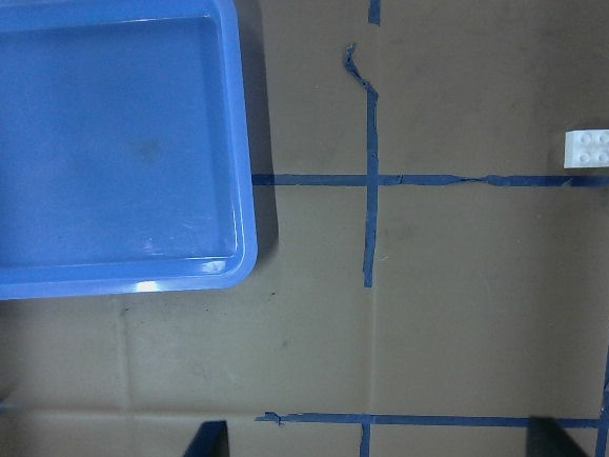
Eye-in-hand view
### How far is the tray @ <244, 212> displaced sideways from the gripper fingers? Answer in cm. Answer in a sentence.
Measured left/right from the fingertips, the tray @ <244, 212> sits 9.6 centimetres left.

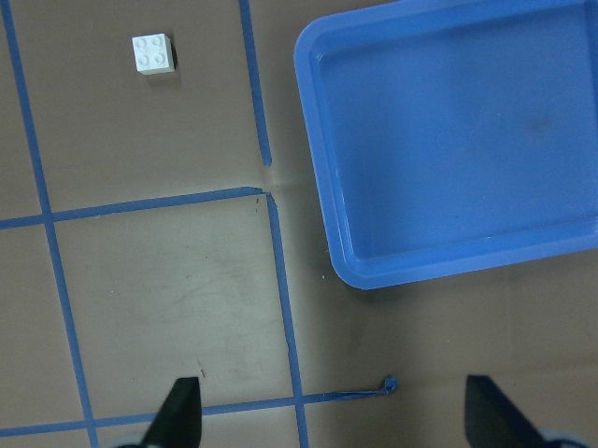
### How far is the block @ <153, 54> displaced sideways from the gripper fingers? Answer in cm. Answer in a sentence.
Measured left/right from the fingertips, the block @ <153, 54> sits 15.8 centimetres left.

